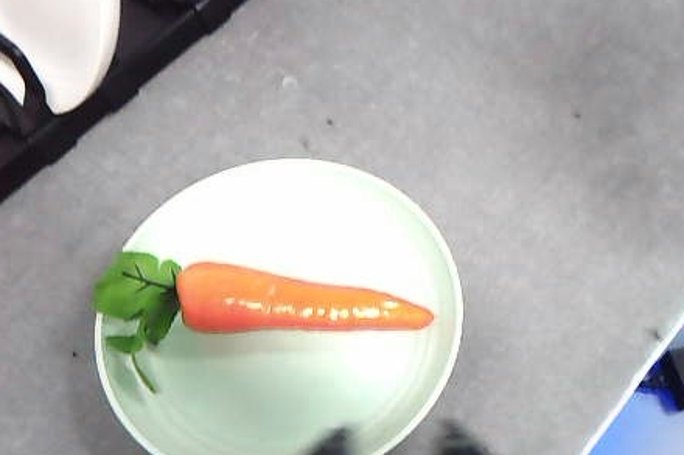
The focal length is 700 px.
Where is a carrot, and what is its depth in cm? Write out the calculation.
Position in the image: (223, 297)
Edges: (179, 297), (397, 297)
Span in pixels = 397 - 179 = 218 px
Physical span ≈ 11.7 cm
Depth = focal length * physical span / span in pixels = 700 * 11.7 / 218 = 37.6 cm
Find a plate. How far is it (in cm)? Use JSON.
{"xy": [247, 401], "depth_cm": 38.6}
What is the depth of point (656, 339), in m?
0.396
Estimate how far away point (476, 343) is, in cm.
39.8
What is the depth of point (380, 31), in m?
0.500
